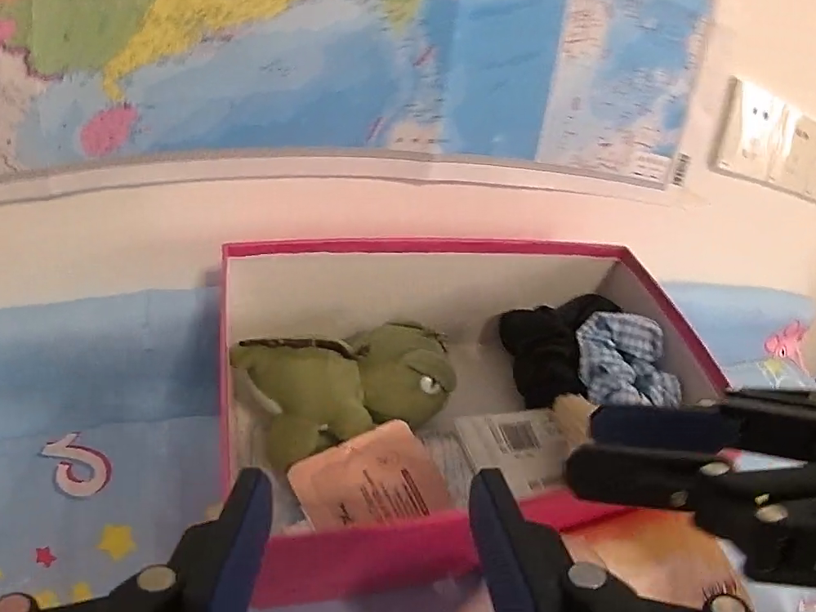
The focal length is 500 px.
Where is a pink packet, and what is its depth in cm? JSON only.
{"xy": [373, 487], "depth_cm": 24.8}
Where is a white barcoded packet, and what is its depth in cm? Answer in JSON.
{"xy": [512, 438], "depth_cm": 28.4}
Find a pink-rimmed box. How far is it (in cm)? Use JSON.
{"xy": [380, 562], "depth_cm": 19.8}
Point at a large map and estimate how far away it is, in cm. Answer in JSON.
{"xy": [225, 6], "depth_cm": 21.1}
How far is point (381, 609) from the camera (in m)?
0.23
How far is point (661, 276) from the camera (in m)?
0.40
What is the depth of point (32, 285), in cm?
29.1
